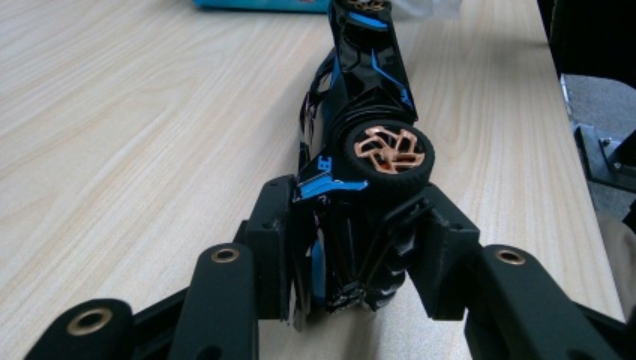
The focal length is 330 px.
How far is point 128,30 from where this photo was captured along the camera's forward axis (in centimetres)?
24.3

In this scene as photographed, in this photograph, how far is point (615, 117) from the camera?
1319 millimetres

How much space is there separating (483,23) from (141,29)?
0.931ft

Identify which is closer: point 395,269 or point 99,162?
point 395,269

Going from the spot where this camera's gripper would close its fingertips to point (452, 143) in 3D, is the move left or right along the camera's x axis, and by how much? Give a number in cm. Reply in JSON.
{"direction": "right", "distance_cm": 6.5}

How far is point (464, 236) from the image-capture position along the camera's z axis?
6.8 centimetres

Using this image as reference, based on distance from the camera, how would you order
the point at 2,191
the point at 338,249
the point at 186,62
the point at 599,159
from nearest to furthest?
the point at 338,249
the point at 2,191
the point at 186,62
the point at 599,159

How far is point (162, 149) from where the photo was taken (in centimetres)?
16.5

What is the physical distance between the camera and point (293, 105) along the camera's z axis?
0.194 m

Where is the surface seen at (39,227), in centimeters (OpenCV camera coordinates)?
(-11.5, 1.9, 13.3)

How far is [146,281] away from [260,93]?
0.124 meters

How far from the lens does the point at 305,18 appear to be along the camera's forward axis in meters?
0.272

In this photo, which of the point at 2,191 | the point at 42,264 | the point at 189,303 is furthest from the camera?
the point at 2,191

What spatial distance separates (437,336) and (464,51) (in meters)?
0.217

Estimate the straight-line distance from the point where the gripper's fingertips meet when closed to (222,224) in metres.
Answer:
0.057

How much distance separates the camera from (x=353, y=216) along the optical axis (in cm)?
7.3

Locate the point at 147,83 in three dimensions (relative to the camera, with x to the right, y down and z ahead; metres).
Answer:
(-0.106, -0.060, 0.201)

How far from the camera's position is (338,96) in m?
0.086

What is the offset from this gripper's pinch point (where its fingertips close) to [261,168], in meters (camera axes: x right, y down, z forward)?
(-0.037, -0.013, 0.047)

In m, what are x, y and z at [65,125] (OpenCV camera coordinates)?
(-0.135, -0.029, 0.173)

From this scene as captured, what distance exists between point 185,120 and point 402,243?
149 millimetres

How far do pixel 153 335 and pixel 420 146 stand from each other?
0.214ft

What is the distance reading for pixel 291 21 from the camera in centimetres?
26.6

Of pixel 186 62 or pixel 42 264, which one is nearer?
pixel 42 264

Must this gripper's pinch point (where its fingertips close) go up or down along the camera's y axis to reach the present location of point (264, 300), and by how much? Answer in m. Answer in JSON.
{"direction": "down", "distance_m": 0.020}

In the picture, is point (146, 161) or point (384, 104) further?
point (146, 161)

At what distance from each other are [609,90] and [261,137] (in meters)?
1.891
